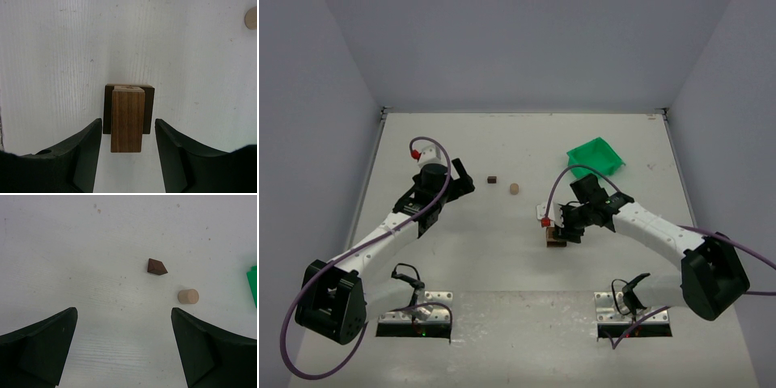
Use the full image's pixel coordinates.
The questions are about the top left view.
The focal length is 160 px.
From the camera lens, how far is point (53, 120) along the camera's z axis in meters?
0.208

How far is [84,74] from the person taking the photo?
8.04 inches

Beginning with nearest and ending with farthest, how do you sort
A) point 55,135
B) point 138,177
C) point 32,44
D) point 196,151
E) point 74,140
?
point 196,151 < point 74,140 < point 32,44 < point 55,135 < point 138,177

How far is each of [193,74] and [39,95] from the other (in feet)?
0.687

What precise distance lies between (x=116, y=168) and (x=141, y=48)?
0.575 feet

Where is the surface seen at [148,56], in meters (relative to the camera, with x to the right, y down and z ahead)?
(0.022, -0.057, 0.211)

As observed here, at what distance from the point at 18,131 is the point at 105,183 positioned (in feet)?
0.461

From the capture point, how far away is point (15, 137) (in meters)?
0.204

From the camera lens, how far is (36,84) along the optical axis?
0.198 meters

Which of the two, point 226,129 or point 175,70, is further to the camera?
point 226,129

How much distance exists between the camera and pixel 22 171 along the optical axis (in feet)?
0.144

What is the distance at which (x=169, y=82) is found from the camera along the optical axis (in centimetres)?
22.1

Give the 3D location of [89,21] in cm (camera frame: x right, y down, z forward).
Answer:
(-5.3, -9.6, 19.4)

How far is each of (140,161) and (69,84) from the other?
151 millimetres

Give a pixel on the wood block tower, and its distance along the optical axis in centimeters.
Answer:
(128, 120), 14.7 centimeters

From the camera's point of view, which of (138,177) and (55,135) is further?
(138,177)

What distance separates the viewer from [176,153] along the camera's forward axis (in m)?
0.085

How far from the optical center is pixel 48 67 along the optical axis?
19.7cm
